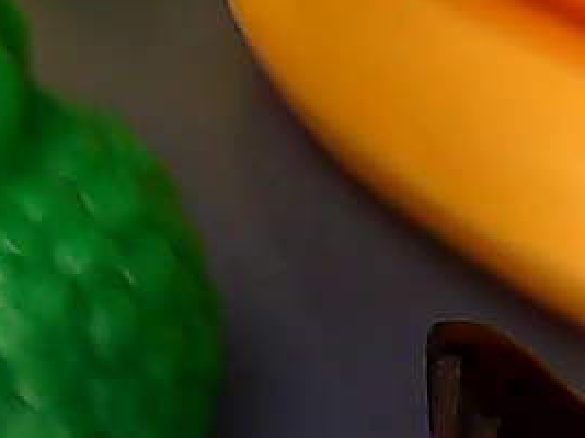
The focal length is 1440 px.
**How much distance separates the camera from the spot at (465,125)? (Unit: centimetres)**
about 16 cm

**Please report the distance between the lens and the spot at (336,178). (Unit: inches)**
about 8 in

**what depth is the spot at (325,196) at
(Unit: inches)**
about 7 in

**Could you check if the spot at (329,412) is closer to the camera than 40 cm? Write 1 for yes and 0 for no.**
1

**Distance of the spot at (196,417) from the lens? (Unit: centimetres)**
about 14 cm

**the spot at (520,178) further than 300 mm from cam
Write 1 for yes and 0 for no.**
0

